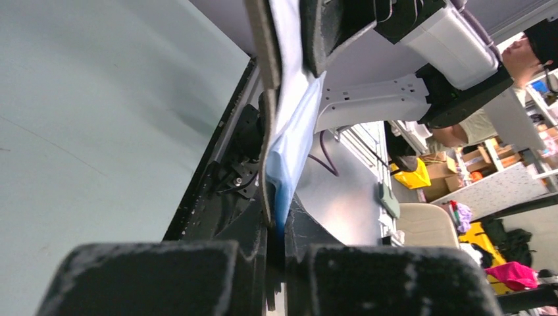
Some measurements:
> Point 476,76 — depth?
37 centimeters
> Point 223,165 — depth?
46 centimeters
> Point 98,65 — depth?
39 centimeters
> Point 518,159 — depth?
333 centimeters
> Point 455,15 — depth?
29 centimeters
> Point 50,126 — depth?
32 centimeters
